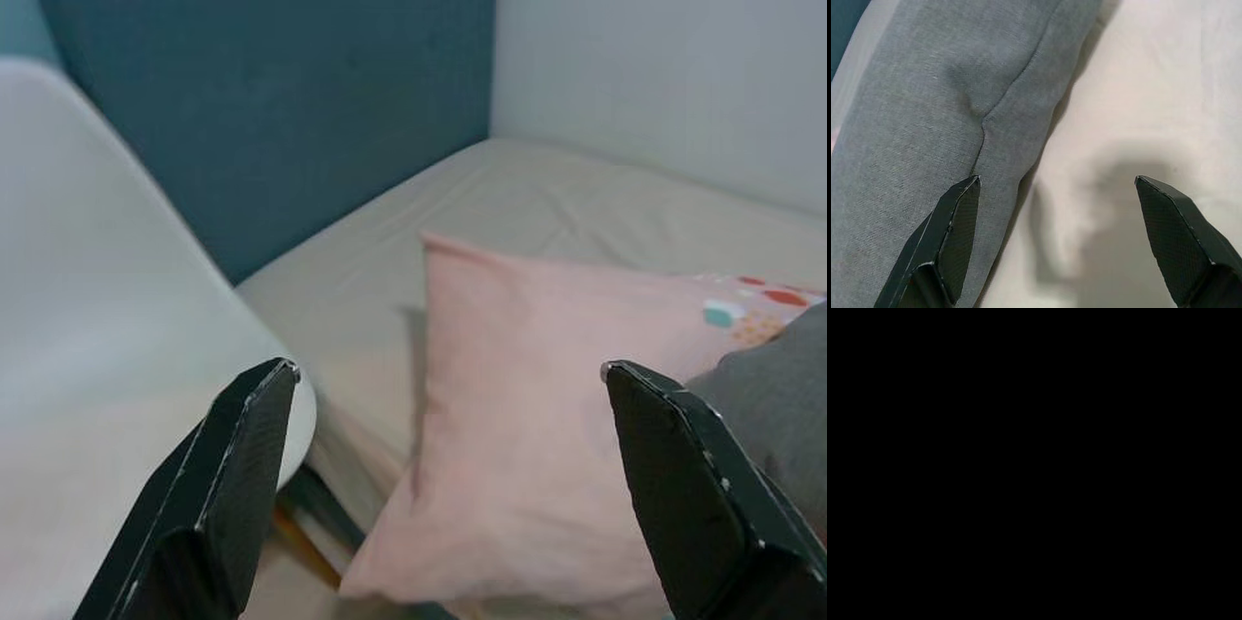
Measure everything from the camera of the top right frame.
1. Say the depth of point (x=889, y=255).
Close to 0.128 meters.
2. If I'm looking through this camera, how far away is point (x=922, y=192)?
Close to 0.130 meters.
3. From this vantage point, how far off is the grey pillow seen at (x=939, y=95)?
About 0.134 meters.
